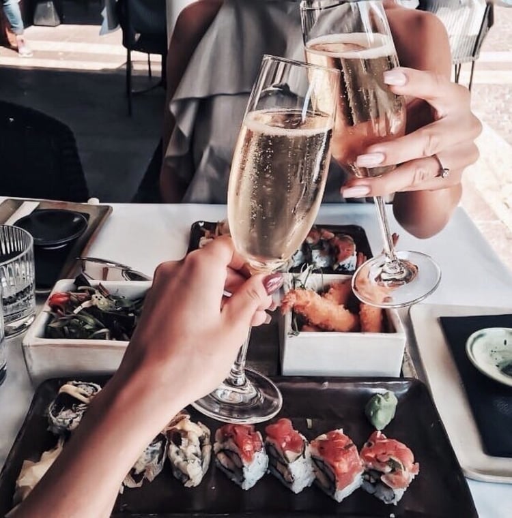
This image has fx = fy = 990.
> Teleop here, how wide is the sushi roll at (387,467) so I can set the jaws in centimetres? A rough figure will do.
4 centimetres
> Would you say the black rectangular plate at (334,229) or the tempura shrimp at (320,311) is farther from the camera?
The black rectangular plate
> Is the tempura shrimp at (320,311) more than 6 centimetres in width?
No
